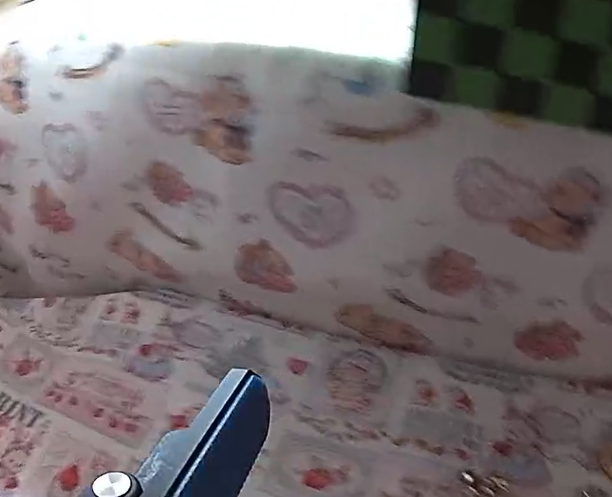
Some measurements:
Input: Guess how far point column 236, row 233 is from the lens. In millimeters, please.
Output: 237
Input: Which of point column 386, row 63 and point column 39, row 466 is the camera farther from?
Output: point column 39, row 466
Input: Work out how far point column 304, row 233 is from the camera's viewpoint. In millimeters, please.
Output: 221
